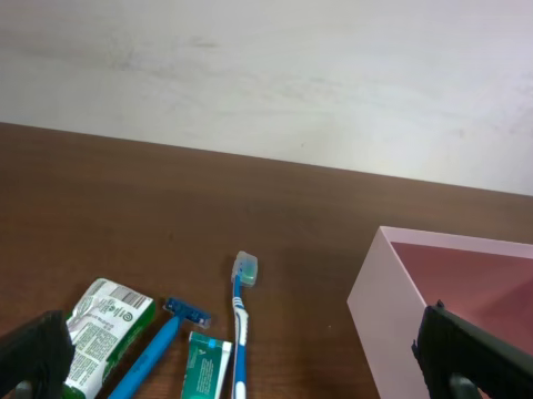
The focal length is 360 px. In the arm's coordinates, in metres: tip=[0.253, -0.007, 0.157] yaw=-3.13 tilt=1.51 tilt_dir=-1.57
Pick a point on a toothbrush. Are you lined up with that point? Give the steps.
Toothbrush: at (244, 264)
Going straight down, the gripper lands: below the picture
Offset right in the picture: about 0.022 m
Offset up in the picture: about 0.215 m
Picture right, in the arm's axes = (cos(yaw), sin(yaw)) = (cos(-3.13), sin(-3.13)) = (-1.000, -0.012)
Picture up, in the arm's axes = (-sin(yaw), cos(yaw)) = (0.012, -1.000)
Move = offset right * picture right + offset up * picture up = 0.022 * (-1.000, -0.012) + 0.215 * (0.012, -1.000) = (-0.019, -0.215) m
New position = tip + move = (0.253, -0.007) + (-0.019, -0.215) = (0.234, -0.222) m
Length of the move = sqrt((-0.019)^2 + (-0.215)^2) = 0.216 m
Lined up (within 0.02 m)? 0.216 >= 0.02, so no
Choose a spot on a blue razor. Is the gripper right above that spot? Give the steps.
Blue razor: at (185, 311)
Going straight down, the gripper lands: below the picture
Offset right in the picture: about -0.025 m
Offset up in the picture: about 0.148 m
Picture right, in the arm's axes = (cos(yaw), sin(yaw)) = (cos(-3.13), sin(-3.13)) = (-1.000, -0.012)
Picture up, in the arm's axes = (-sin(yaw), cos(yaw)) = (0.012, -1.000)
Move = offset right * picture right + offset up * picture up = -0.025 * (-1.000, -0.012) + 0.148 * (0.012, -1.000) = (0.027, -0.148) m
New position = tip + move = (0.253, -0.007) + (0.027, -0.148) = (0.280, -0.155) m
Length of the move = sqrt(0.027^2 + (-0.148)^2) = 0.150 m
Lined up (within 0.02 m)? 0.150 >= 0.02, so no
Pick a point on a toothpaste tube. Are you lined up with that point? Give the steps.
Toothpaste tube: at (210, 350)
Going straight down, the gripper lands: below the picture
Offset right in the picture: about -0.002 m
Offset up in the picture: about 0.113 m
Picture right, in the arm's axes = (cos(yaw), sin(yaw)) = (cos(-3.13), sin(-3.13)) = (-1.000, -0.012)
Picture up, in the arm's axes = (-sin(yaw), cos(yaw)) = (0.012, -1.000)
Move = offset right * picture right + offset up * picture up = -0.002 * (-1.000, -0.012) + 0.113 * (0.012, -1.000) = (0.003, -0.113) m
New position = tip + move = (0.253, -0.007) + (0.003, -0.113) = (0.256, -0.120) m
Length of the move = sqrt(0.003^2 + (-0.113)^2) = 0.113 m
Lined up (within 0.02 m)? 0.113 >= 0.02, so no
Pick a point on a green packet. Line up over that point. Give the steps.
Green packet: at (114, 310)
Going straight down, the gripper lands: below the picture
Offset right in the picture: about -0.075 m
Offset up in the picture: about 0.121 m
Picture right, in the arm's axes = (cos(yaw), sin(yaw)) = (cos(-3.13), sin(-3.13)) = (-1.000, -0.012)
Picture up, in the arm's axes = (-sin(yaw), cos(yaw)) = (0.012, -1.000)
Move = offset right * picture right + offset up * picture up = -0.075 * (-1.000, -0.012) + 0.121 * (0.012, -1.000) = (0.076, -0.120) m
New position = tip + move = (0.253, -0.007) + (0.076, -0.120) = (0.329, -0.127) m
Length of the move = sqrt(0.076^2 + (-0.120)^2) = 0.142 m
Lined up already (within 0.02 m)? 0.142 >= 0.02, so no
